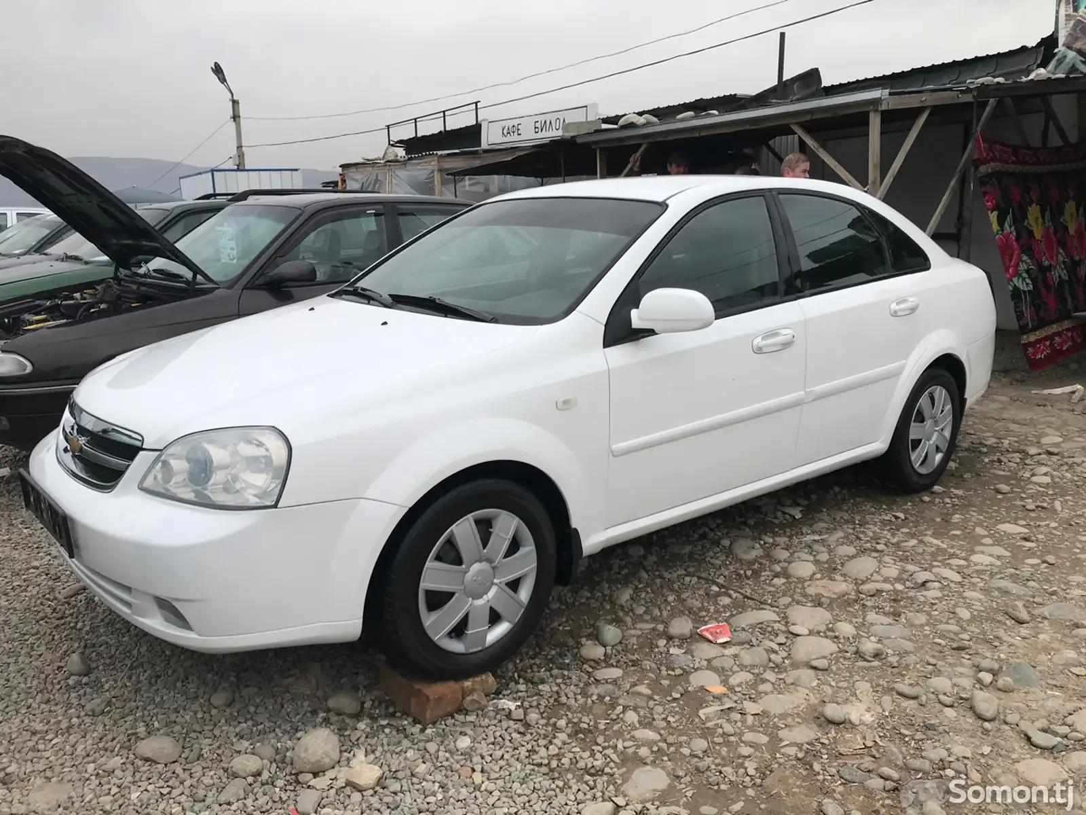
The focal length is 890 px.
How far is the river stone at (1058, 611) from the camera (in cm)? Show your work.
Opposite edges: (1036, 611), (1085, 618)
Real span ≈ 19.0 cm
Apparent span = √((1085 - 1036)² + (618 - 611)²) = 49 px
Distance = focal length × real span / apparent span = 890 × 19.0 / 49 = 345.1 cm
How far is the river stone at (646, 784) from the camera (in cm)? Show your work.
Opposite edges: (623, 784), (669, 784)
Real span ≈ 12.7 cm
Apparent span = 669 - 623 = 46 px
Distance = focal length × real span / apparent span = 890 × 12.7 / 46 = 245.7 cm
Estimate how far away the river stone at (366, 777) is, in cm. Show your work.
Opposite edges: (344, 776), (382, 776)
Real span ≈ 10.6 cm
Apparent span = 382 - 344 = 38 px
Distance = focal length × real span / apparent span = 890 × 10.6 / 38 = 248.3 cm
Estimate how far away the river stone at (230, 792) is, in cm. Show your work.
Opposite edges: (216, 799), (247, 785)
Real span ≈ 9.4 cm
Apparent span = √((247 - 216)² + (799 - 785)²) = 34 px
Distance = focal length × real span / apparent span = 890 × 9.4 / 34 = 246.1 cm
